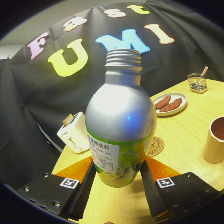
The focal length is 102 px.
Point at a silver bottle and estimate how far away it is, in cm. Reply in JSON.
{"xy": [120, 118], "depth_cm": 6.8}
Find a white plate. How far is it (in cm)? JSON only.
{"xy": [184, 98], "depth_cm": 43.6}
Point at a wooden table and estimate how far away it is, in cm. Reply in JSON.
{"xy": [190, 140], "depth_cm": 25.5}
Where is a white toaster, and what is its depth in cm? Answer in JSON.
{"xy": [73, 133], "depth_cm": 39.7}
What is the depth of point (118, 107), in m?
0.07
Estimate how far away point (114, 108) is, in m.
0.07
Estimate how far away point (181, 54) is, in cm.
62.5
